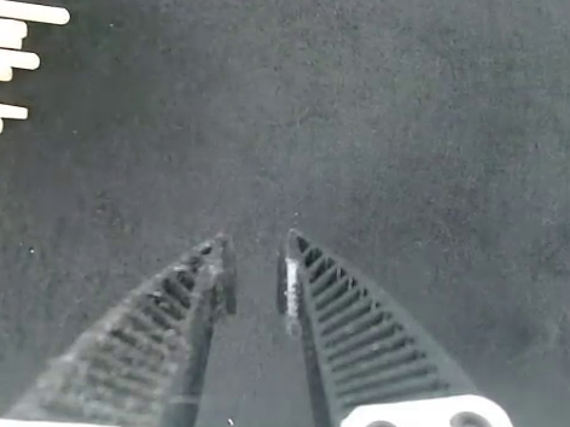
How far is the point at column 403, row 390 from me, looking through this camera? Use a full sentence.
The depth of the point at column 403, row 390 is 8.9 centimetres.
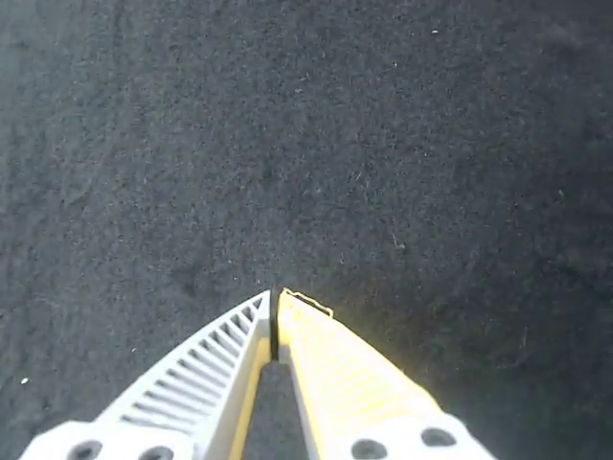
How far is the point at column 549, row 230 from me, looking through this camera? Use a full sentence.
The depth of the point at column 549, row 230 is 14.8 centimetres.
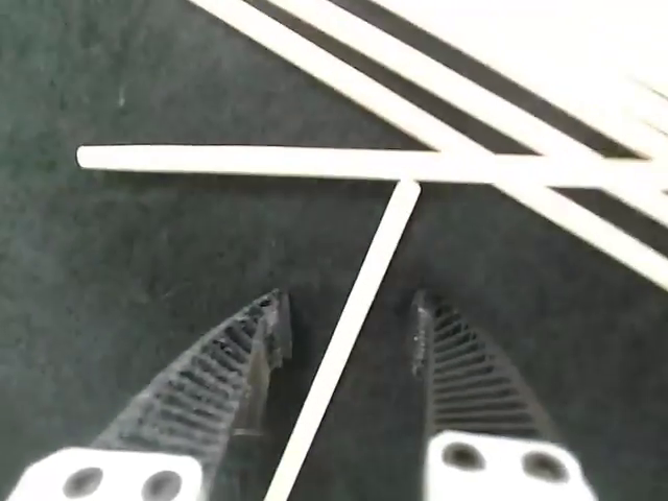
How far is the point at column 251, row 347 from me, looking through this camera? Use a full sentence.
The depth of the point at column 251, row 347 is 10.5 centimetres.
